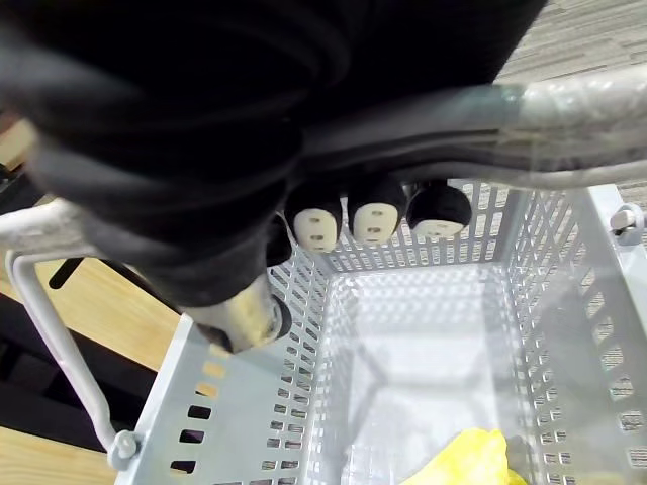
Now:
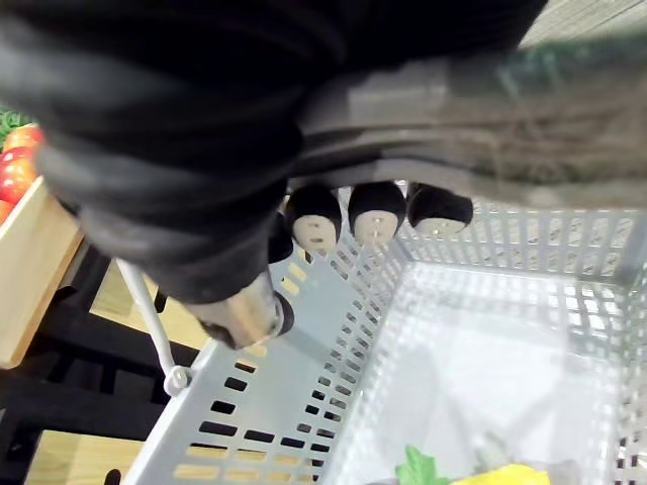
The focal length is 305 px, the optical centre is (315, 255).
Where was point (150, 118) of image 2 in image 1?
on the gripper
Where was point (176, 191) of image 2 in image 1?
on the gripper
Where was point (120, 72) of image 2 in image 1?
on the gripper
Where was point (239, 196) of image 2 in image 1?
on the gripper
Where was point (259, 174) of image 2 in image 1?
on the gripper
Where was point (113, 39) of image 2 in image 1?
on the gripper
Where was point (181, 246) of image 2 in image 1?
on the gripper
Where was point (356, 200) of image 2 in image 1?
on the gripper
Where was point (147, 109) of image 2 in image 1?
on the gripper
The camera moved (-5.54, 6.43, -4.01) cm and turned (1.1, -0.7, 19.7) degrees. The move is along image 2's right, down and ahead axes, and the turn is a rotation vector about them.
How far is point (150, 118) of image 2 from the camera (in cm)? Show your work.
Same point in image 1: it moves with the camera, so can't triangulate
Depth ≈ 4.2 cm
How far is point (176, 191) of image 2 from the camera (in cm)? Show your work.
Same point in image 1: it moves with the camera, so can't triangulate
Depth ≈ 5.0 cm
